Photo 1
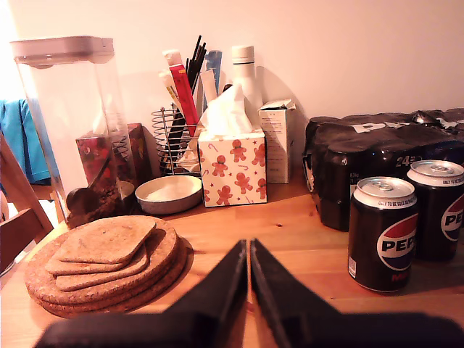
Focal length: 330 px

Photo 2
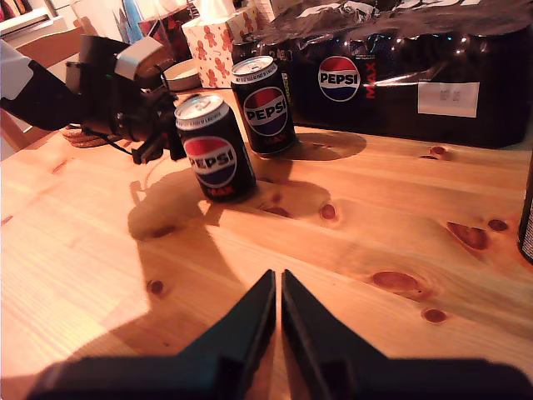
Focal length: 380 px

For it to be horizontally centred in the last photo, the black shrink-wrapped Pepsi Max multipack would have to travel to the left.
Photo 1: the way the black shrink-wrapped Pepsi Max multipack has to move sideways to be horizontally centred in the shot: left.
